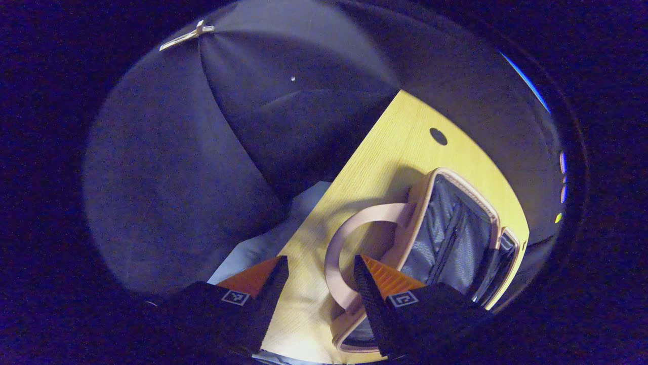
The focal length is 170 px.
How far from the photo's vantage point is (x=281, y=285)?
0.11m

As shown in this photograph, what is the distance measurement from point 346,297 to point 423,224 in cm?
14.6

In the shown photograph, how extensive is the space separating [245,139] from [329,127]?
21.7 cm

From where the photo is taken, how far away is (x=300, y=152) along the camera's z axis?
41.4 centimetres

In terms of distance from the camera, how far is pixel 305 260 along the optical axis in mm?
186

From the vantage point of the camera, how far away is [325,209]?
214 mm

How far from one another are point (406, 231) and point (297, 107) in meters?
0.33

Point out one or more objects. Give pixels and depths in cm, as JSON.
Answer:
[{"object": "suitcase", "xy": [445, 243], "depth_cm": 18.3}, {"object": "desk", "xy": [400, 137], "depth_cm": 27.6}]

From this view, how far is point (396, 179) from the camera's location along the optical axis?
9.48 inches

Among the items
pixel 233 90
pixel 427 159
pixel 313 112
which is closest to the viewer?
pixel 233 90

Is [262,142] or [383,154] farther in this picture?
[262,142]

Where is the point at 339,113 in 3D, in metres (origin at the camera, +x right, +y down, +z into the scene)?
(0.043, -0.211, 0.382)

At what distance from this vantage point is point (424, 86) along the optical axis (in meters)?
0.29

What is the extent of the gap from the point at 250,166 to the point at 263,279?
28.8 cm

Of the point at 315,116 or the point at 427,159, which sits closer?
the point at 427,159

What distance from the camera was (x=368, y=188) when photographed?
0.758 feet

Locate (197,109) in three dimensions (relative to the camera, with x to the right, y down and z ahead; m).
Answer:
(-0.188, -0.129, 0.161)

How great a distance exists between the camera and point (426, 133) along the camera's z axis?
291 mm
